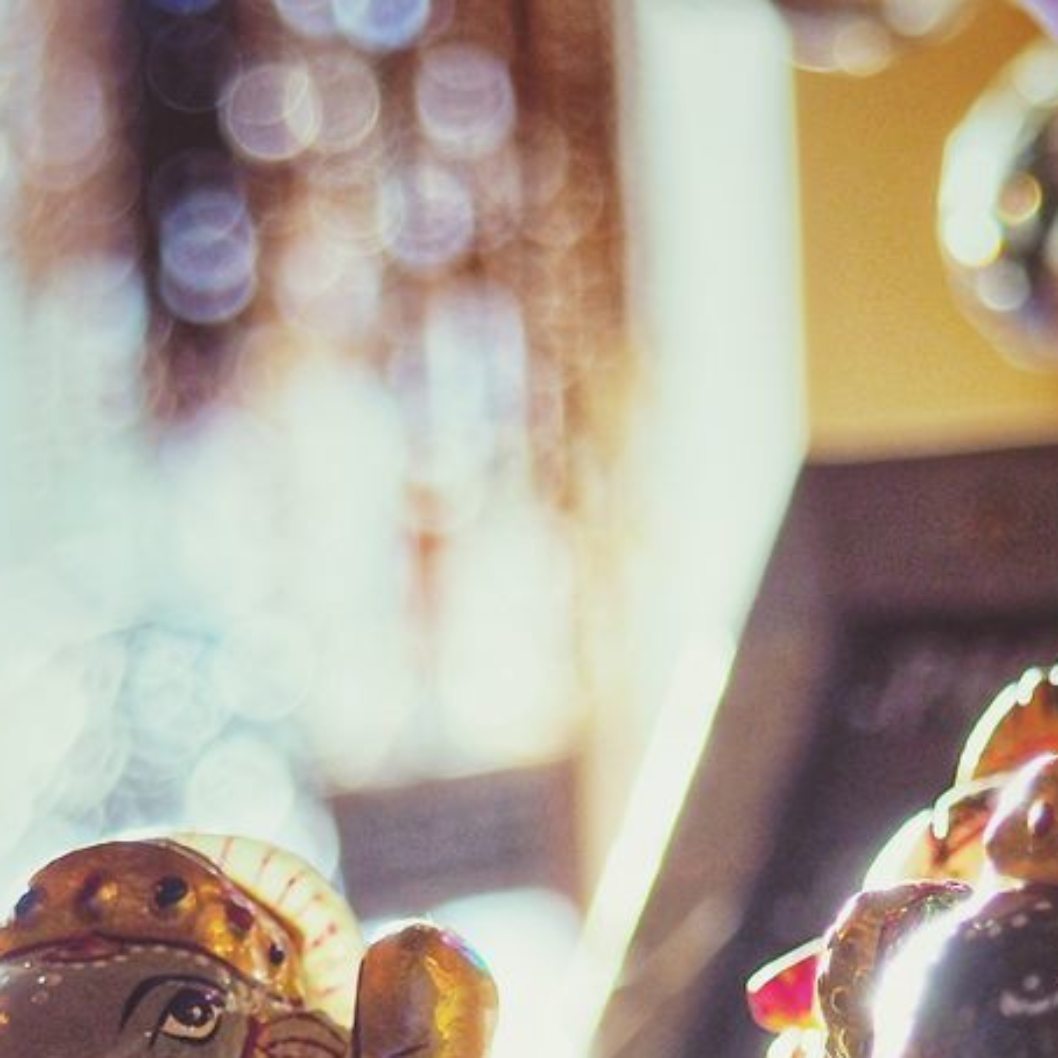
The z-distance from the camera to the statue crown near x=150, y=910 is 27.8 centimetres.
